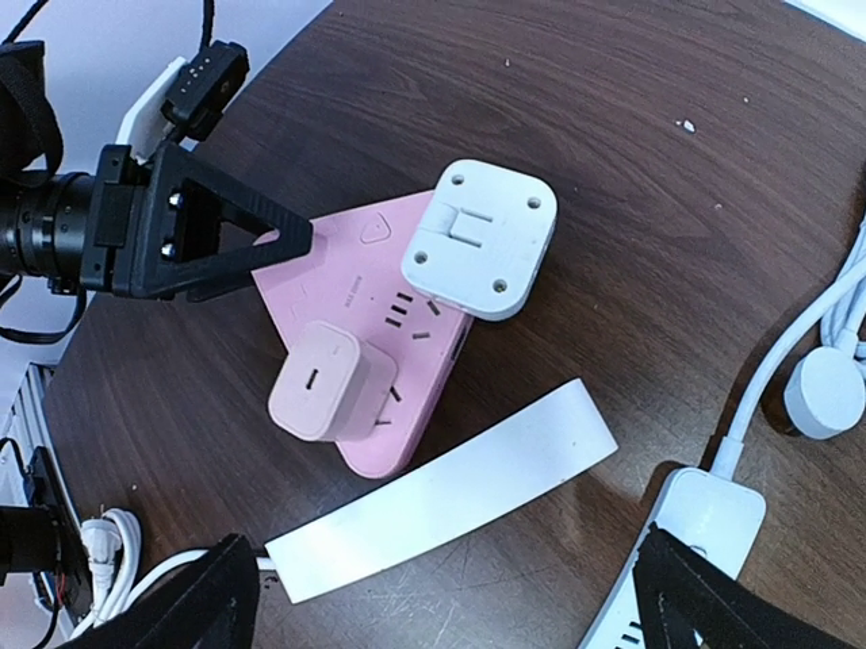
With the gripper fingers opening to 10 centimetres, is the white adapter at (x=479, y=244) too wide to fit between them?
no
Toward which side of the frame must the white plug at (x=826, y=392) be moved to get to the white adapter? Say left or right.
left
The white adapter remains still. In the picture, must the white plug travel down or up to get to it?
up
